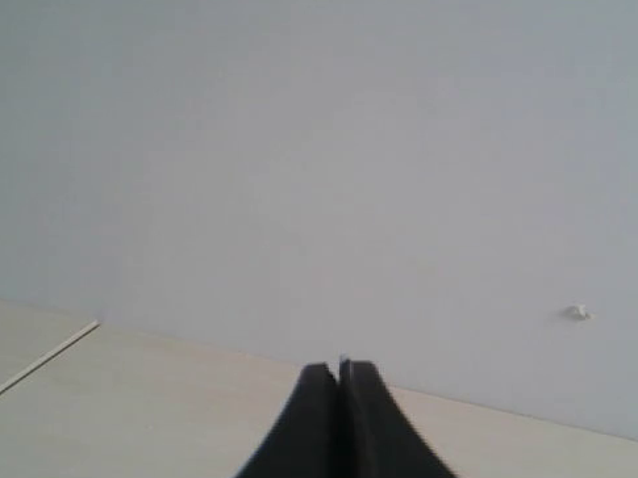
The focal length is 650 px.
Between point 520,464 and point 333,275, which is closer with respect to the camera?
point 520,464

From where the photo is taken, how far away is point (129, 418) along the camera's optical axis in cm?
60.4

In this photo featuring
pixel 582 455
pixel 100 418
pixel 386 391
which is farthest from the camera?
pixel 582 455

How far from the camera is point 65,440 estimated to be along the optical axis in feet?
1.834

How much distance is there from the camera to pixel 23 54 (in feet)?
2.314

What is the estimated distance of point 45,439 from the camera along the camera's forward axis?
557mm

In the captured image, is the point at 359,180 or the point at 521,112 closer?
the point at 521,112

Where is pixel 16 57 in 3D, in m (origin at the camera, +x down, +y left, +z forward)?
(-0.196, 0.325, 0.708)

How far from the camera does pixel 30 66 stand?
27.87 inches

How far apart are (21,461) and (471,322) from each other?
0.441 m

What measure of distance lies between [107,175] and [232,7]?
9.28 inches

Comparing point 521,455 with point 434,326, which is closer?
point 521,455

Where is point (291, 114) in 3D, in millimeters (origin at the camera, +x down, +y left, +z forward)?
(-127, 28, 661)

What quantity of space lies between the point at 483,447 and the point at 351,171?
11.97 inches

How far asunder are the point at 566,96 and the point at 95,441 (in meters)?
0.520

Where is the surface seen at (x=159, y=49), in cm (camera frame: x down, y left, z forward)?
(-19.5, 16.3, 67.0)

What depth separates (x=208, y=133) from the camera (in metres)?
0.687

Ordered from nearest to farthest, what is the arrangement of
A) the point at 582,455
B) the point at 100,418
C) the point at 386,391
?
the point at 386,391
the point at 100,418
the point at 582,455

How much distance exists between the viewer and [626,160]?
0.603 m

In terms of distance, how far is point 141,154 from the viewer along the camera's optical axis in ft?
2.338

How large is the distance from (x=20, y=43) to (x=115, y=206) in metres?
0.196

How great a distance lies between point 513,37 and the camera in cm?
59.1

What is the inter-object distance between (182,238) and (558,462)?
0.456m
